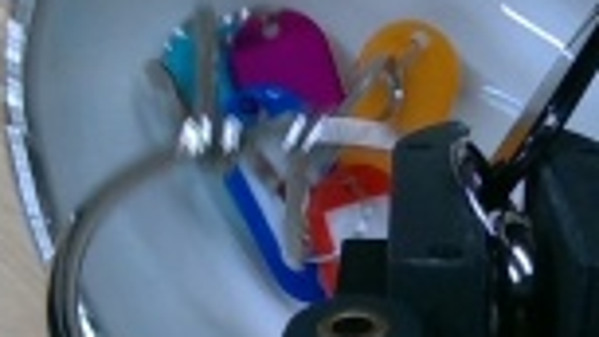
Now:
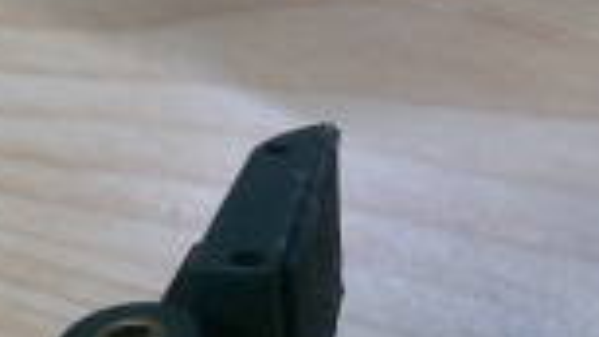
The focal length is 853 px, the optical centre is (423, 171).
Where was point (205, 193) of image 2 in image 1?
out of view
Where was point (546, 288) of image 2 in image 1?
out of view
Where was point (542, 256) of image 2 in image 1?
out of view
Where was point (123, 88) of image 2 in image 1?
out of view
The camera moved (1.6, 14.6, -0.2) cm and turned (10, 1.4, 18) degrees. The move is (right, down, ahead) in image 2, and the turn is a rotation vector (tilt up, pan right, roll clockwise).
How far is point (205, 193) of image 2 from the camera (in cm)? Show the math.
Match in image 1: out of view, so can't triangulate
Depth ≈ 14.1 cm
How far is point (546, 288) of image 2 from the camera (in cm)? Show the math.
Match in image 1: out of view, so can't triangulate
Depth ≈ 12.8 cm
